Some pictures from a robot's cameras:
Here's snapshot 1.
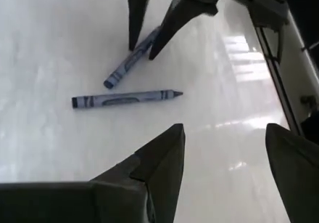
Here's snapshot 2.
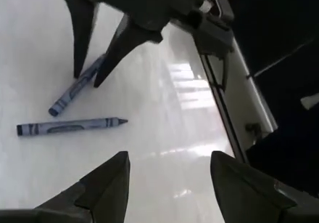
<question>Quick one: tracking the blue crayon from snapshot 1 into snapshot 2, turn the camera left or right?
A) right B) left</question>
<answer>B) left</answer>
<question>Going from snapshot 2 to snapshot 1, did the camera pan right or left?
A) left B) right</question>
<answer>A) left</answer>
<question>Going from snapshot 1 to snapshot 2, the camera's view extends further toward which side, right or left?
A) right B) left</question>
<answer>A) right</answer>
